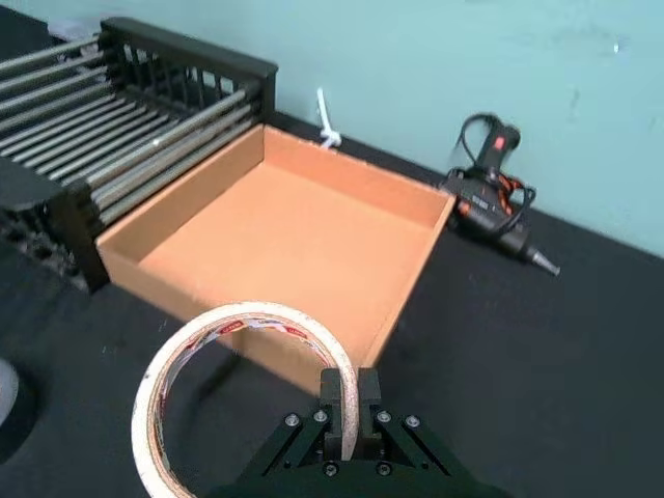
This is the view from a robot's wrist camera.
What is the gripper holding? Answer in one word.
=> Tape
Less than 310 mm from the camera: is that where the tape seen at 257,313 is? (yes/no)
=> yes
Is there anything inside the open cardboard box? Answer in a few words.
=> No, it's empty.
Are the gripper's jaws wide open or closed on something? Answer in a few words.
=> Closed on something
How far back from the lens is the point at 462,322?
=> 305 mm
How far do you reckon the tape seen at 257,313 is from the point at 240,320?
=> 9 mm
